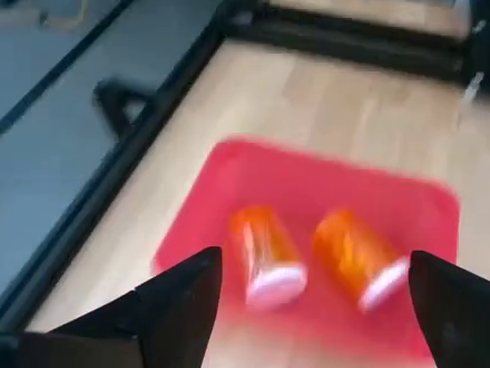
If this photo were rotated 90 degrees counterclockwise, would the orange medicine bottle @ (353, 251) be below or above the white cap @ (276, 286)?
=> above
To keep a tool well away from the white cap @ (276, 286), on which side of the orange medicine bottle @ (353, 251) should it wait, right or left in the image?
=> right
